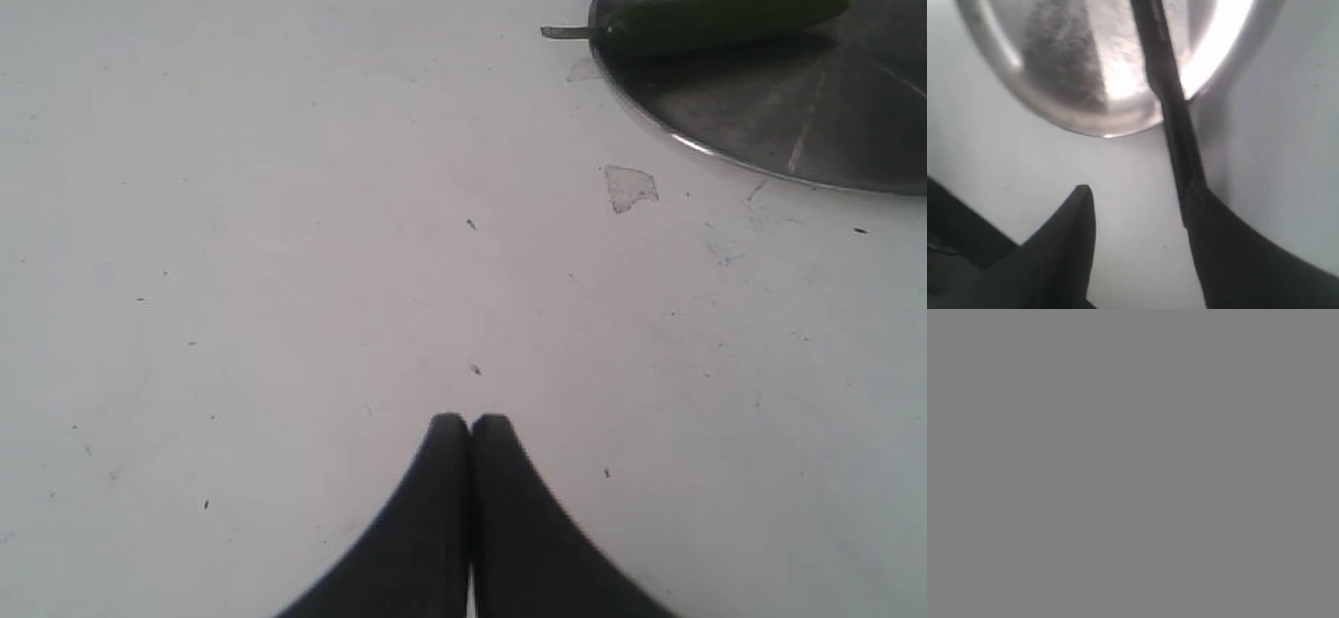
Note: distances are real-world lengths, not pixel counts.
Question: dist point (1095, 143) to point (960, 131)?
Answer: Roughly 216 millimetres

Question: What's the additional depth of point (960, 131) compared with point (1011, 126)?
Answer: Roughly 59 millimetres

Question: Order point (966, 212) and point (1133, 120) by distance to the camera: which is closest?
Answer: Point (1133, 120)

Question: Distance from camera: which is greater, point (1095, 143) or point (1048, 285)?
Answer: Point (1095, 143)

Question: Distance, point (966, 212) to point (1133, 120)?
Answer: Roughly 313 millimetres

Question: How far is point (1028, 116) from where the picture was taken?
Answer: Roughly 318 millimetres

